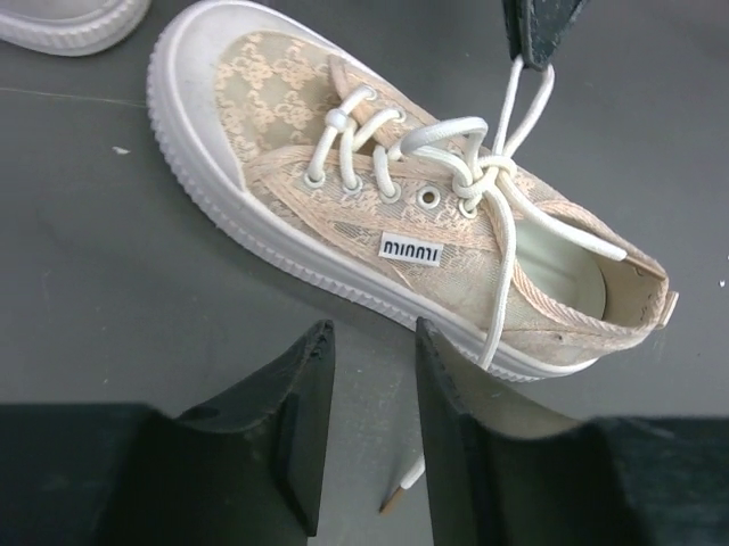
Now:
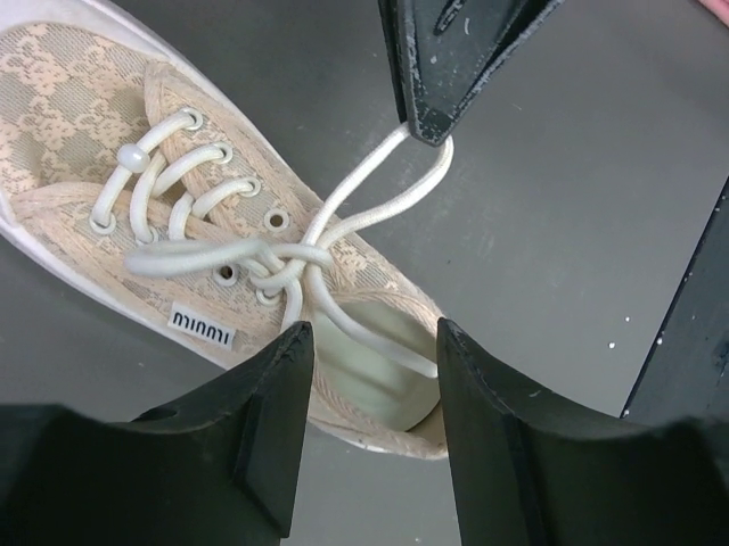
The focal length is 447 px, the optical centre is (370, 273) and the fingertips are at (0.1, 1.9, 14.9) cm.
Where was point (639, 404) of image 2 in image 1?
out of view
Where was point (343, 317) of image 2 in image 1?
[542, 215]
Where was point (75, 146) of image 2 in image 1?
[275, 130]
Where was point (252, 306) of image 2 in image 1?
[456, 220]
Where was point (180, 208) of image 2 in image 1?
[381, 153]
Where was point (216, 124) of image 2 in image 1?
[387, 95]
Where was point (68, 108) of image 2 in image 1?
[271, 99]
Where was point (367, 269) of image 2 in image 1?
[536, 186]
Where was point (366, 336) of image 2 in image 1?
[565, 229]
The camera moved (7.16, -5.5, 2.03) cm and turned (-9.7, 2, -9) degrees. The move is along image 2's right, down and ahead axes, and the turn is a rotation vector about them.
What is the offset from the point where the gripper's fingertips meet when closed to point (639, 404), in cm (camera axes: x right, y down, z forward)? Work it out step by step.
Match in image 1: out of view, so can't triangulate
Depth by eye ≈ 30.0 cm
Right of the camera ≈ 18.3 cm
Down from the camera ≈ 8.9 cm
From the fingertips = (right, down, depth) - fingertips = (18.3, 8.9, 30.0) - (0.1, 1.9, 14.9) = (18.2, 7.0, 15.1) cm
Would the fingertips close on that exact spot? no
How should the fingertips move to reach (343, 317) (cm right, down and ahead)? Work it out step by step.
Match in image 1: (542, 215)
Lens distortion: small
With the camera's turn undone = (542, 215) rotated by (9.7, -2, 9) degrees = (543, 165)
Parallax in x = 543 - 343 = 200 px
Pixels from centre = 543 - 370 = 173 px
Depth = (focal length * move right - pixels from centre * move ahead) / parallax = (447 * 7.16 - 173 * 2.03) / 200 = (3200.52 - 351.19) / 200 = 2849.33 / 200 = 14.2 cm
Right of the camera = (x - centre x) * depth / focal length = (343 - 370) * 14.2 / 447 = -0.9 cm
Down from the camera = (y - centre y) * depth / focal length = (317 - 273) * 14.2 / 447 = 1.4 cm
From the fingertips = (right, down, depth) - fingertips = (-0.9, 1.4, 14.2) - (0.1, 1.9, 14.9) = (-1.0, -0.5, -0.7) cm
Would the fingertips close on that exact spot? yes
